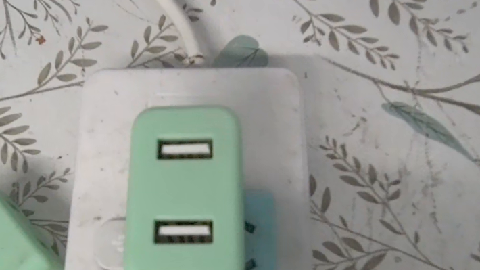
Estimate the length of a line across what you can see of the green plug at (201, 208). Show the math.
Real size ≈ 2.5 cm
Edges: (126, 211), (245, 207)
Size in the image = √((245 − 126)² + (211 − 207)²) = 119 px
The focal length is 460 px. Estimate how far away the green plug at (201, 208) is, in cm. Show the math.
Depth = focal length × real size / size in the image = 460 × 2.5 / 119 = 9.7 cm
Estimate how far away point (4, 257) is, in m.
0.148
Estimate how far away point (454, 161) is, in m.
0.177
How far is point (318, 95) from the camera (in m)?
0.188
